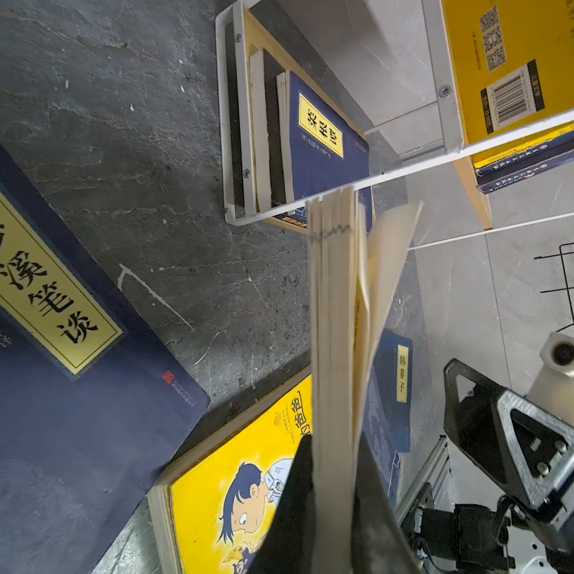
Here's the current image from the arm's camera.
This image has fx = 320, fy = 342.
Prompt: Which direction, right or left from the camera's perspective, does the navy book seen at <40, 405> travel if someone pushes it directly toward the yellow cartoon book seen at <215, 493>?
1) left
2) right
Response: 2

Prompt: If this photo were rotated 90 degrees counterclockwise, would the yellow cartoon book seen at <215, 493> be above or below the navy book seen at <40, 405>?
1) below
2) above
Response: 2

